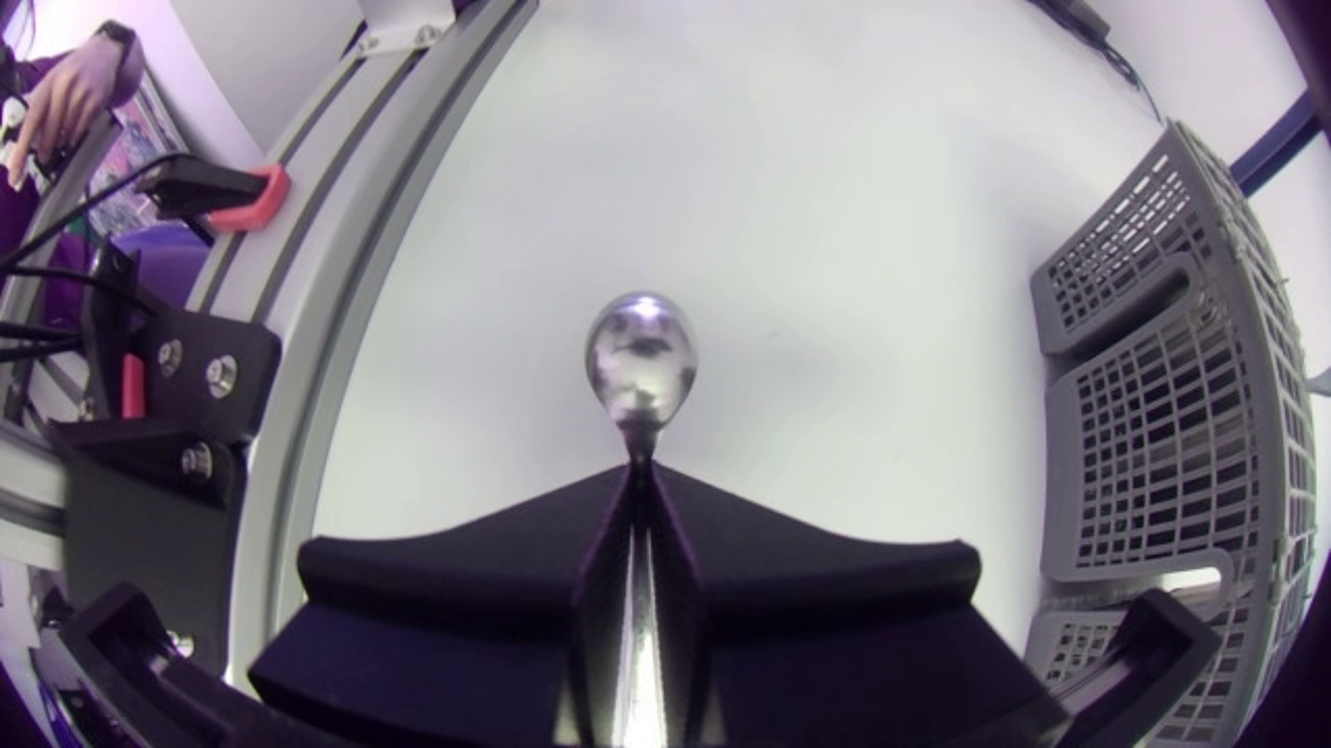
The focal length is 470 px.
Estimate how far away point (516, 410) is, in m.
0.152
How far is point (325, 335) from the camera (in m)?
0.137
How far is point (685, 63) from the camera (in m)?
0.227
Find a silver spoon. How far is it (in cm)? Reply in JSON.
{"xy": [639, 341], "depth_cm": 10.8}
